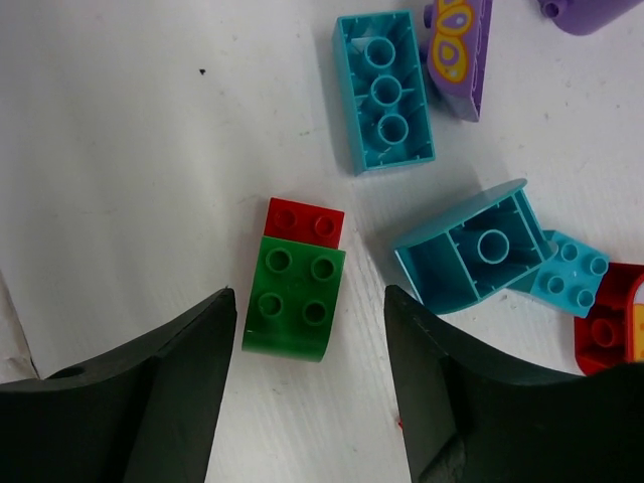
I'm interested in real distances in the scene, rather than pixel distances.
**Question:** Measure the spot at (105, 36) to the spot at (411, 363), straight line. Tell me briefly.
**Answer:** Best guess: 18.1 cm.

**Question:** Along the viewing direction, how far away is the spot at (355, 430)? Tell me briefly.
**Answer:** 18.8 cm, roughly.

**Question:** How far is the spot at (195, 51) from where the picture was taken? Tell me briefly.
**Answer:** 17.5 cm, roughly.

**Question:** depth of the spot at (628, 334)
Tell me briefly.
**Answer:** Looks like 16.9 cm.

**Question:** Guess how far the spot at (592, 368) is from the lens. Tell me briefly.
**Answer:** About 19.2 cm from the camera.

**Question:** the spot at (324, 41) or the spot at (411, 363) nearer to camera
Answer in a sentence.
**Answer:** I'd say the spot at (411, 363).

**Question:** What's the distance to the spot at (105, 36) from the camera position? Answer in a sentence.
**Answer:** It's roughly 17.0 cm from the lens.

